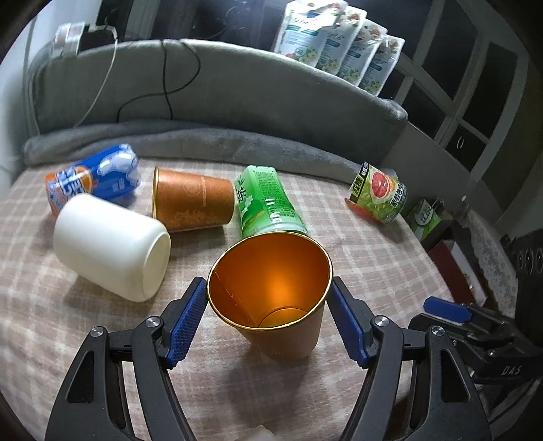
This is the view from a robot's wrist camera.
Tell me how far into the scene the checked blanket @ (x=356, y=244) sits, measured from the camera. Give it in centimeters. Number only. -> 29
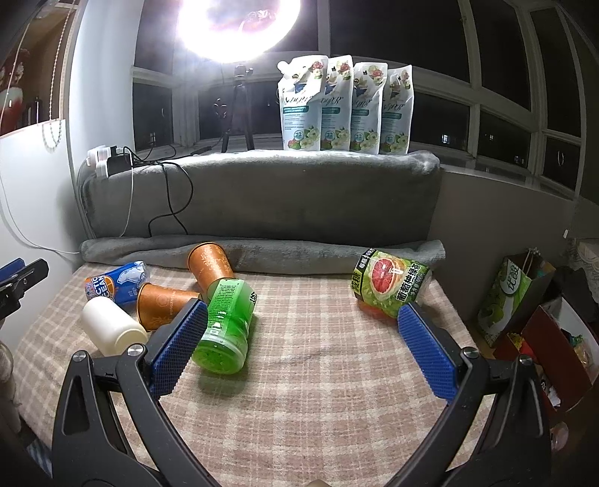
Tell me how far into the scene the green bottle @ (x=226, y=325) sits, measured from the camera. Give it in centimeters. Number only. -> 22
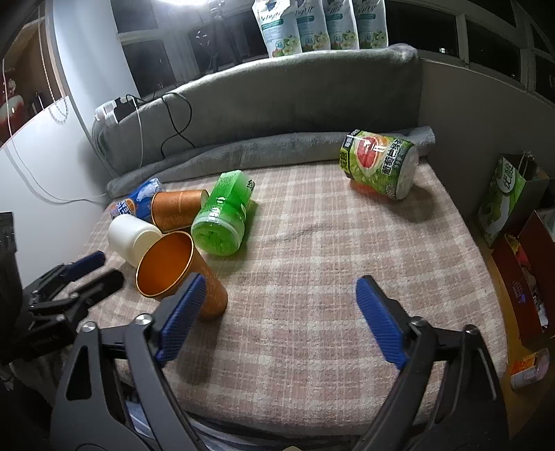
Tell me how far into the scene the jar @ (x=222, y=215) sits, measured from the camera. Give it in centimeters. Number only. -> 24
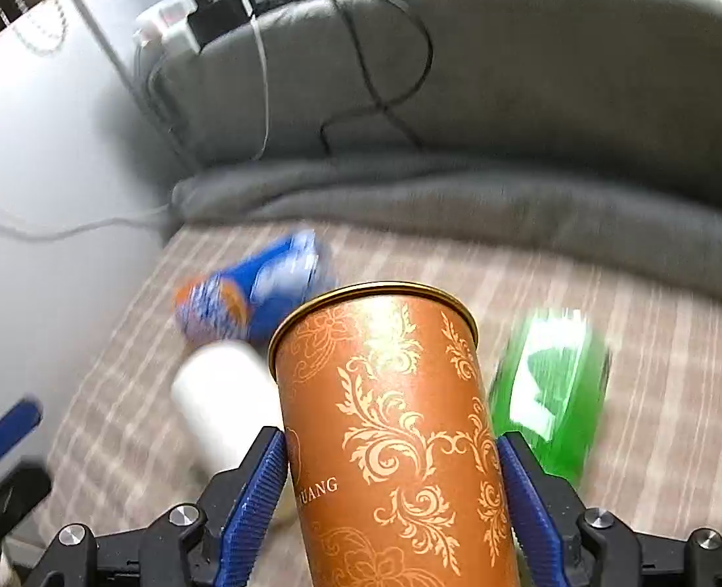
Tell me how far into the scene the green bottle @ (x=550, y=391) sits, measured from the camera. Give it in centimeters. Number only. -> 17
